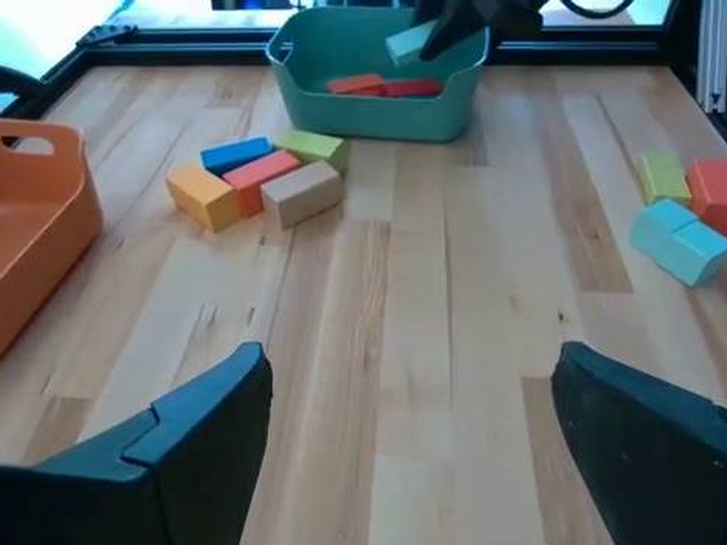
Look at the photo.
From the wrist camera view, how far is the green block at 314,147 from the fingertips?
A) 211 mm
B) 120 mm
C) 647 mm
D) 369 mm
D) 369 mm
Need the left-right offset of the orange-red block at 721,205 wrt the fingertips.
A) left: 261 mm
B) right: 261 mm
B) right: 261 mm
Is the gripper going to be short of the orange-red block at 721,205 even after moving 100 mm in the direction it points?
A) No
B) Yes
B) Yes
